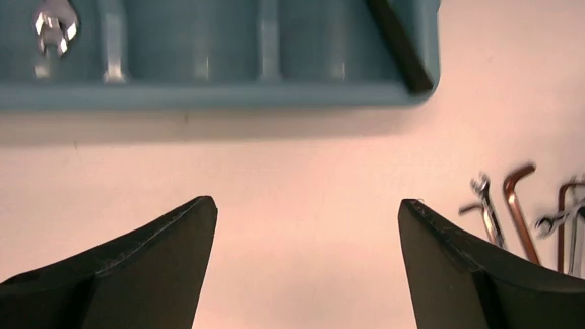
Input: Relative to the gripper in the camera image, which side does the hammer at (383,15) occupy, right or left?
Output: right
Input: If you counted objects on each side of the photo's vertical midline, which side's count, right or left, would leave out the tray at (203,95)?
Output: right
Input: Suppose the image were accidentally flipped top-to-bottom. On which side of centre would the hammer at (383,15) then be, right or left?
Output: right
